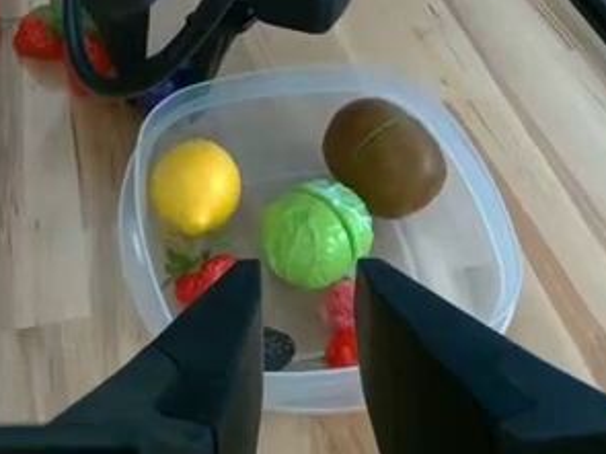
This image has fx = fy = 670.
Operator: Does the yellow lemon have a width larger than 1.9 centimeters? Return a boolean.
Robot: true
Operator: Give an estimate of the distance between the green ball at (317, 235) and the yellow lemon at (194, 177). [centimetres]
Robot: about 6.3 centimeters
